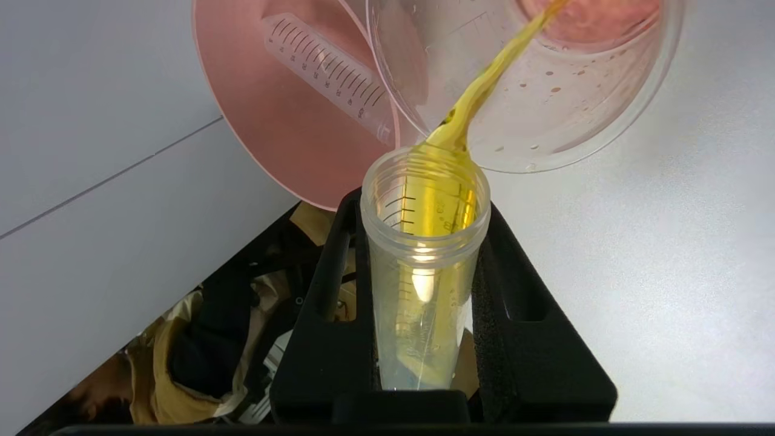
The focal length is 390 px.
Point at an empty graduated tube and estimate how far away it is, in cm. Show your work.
Location: (327, 67)
Opposite edges: (317, 91), (347, 54)
Size in the image = √((347 − 317)² + (91 − 54)²) = 48 px
Actual size ≈ 2.8 cm
Distance = focal length × actual size / size in the image = 390 × 2.8 / 48 = 22.8 cm
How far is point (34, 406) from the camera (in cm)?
52.9
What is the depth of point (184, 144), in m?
0.404
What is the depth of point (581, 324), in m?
0.294
